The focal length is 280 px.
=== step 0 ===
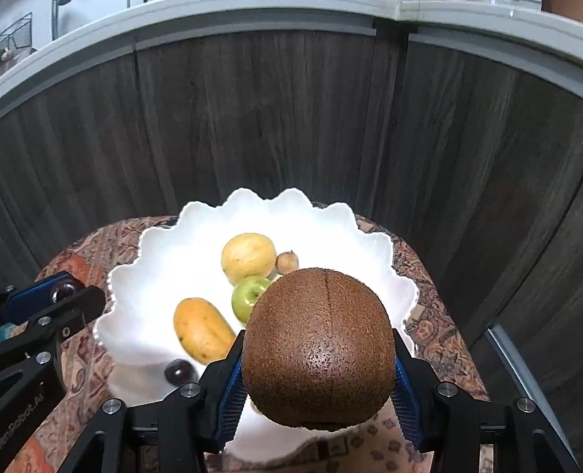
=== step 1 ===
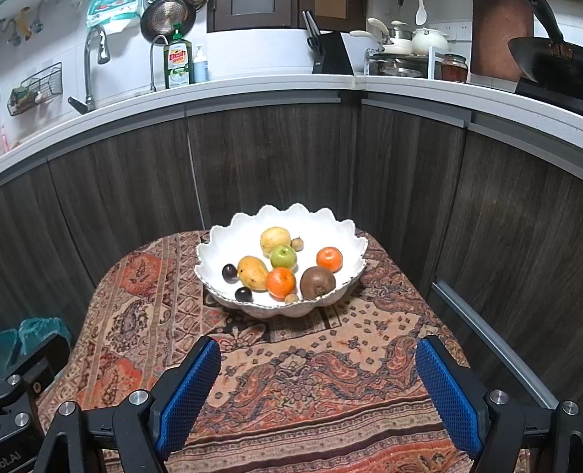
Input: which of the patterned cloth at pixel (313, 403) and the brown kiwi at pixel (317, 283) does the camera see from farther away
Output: The brown kiwi.
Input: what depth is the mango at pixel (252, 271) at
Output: 449 millimeters.
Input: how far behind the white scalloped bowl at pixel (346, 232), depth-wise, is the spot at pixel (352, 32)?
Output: 423 millimeters.
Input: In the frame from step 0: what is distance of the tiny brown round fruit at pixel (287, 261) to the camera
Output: 306 millimeters.
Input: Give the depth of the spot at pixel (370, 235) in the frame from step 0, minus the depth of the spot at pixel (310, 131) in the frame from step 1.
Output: -432 millimeters.
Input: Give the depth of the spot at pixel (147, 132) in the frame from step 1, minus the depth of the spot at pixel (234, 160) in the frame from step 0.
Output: 87 millimeters.
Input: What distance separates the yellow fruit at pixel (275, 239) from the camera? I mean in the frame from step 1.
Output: 506 millimeters.
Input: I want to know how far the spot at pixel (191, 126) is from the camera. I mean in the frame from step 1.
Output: 615 millimeters.
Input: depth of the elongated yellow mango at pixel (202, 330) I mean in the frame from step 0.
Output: 226 millimeters.
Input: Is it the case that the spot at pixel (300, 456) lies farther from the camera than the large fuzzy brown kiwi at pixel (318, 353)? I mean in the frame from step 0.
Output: Yes.
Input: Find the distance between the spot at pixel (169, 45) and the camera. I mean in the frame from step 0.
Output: 333 millimeters.
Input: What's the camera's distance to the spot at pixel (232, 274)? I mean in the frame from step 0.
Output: 276 millimeters.
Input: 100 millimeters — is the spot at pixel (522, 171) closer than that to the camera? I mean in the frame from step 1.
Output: No.
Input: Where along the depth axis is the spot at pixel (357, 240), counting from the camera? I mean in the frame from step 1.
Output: 475 millimeters.
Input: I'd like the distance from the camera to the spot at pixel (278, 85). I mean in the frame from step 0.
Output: 426 millimeters.
